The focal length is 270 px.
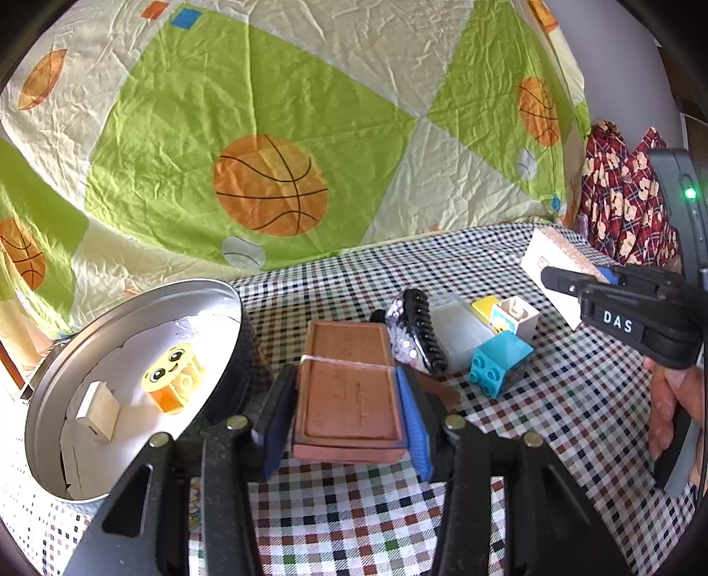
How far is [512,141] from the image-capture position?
1.245 ft

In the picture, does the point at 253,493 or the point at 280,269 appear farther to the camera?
the point at 280,269

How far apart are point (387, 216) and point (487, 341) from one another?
0.970ft

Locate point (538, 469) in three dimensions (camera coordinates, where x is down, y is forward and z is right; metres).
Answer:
(0.046, 0.050, 0.053)

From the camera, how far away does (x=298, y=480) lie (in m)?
0.141

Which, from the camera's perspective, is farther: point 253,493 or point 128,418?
point 128,418

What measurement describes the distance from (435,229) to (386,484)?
0.427 m

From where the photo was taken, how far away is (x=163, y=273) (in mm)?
370

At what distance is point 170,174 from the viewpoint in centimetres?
28.1

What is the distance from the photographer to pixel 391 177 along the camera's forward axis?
38.2cm

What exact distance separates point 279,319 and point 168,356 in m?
0.134

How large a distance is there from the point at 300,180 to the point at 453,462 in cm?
36.8

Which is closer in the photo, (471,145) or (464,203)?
(471,145)

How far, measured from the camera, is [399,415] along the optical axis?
0.318ft

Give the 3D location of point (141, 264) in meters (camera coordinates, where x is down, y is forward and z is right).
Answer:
(-0.062, 0.344, -0.331)

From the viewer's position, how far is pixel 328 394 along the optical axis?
0.103 metres

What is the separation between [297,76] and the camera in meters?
0.263
